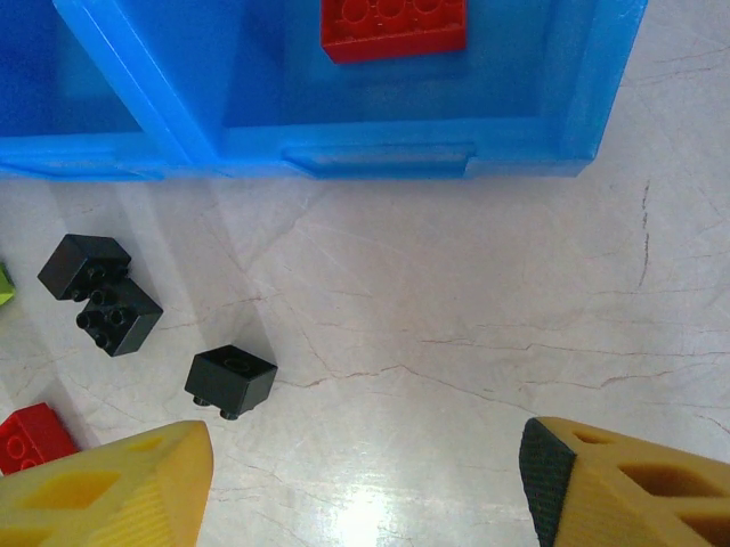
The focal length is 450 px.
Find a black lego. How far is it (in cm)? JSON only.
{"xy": [230, 380], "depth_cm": 21.0}
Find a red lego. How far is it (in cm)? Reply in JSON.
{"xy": [394, 25], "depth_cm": 19.6}
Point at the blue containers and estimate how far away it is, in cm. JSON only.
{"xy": [343, 149], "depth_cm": 17.1}
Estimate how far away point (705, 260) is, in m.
0.186
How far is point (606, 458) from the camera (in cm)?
7.1
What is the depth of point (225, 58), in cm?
18.3
